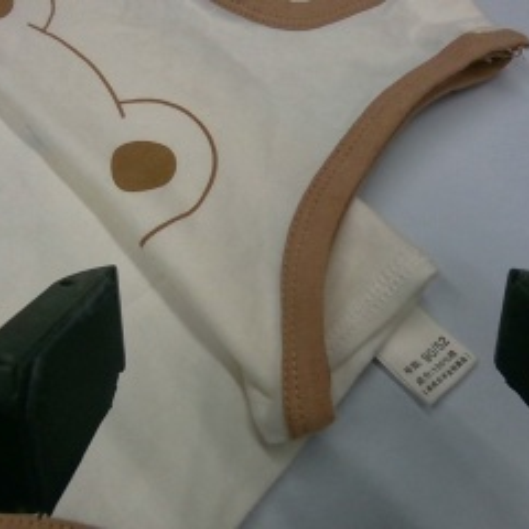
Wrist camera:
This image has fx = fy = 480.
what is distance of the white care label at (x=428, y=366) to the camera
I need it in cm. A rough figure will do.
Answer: 13
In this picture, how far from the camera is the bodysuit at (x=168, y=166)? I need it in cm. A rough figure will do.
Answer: 16
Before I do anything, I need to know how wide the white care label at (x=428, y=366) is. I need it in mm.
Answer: 21
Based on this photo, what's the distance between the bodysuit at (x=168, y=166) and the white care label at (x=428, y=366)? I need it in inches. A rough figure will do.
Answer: 4
